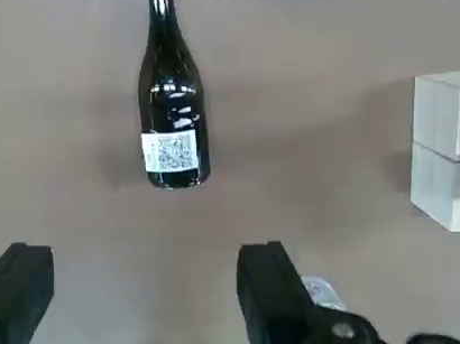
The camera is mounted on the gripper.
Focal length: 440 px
<question>What distance separates the white label located at (x=171, y=152) from the camera?</question>
<answer>21.3 in</answer>
<question>What width must the gripper clear to close on the white label located at (x=171, y=152)?</question>
<answer>2.6 in</answer>
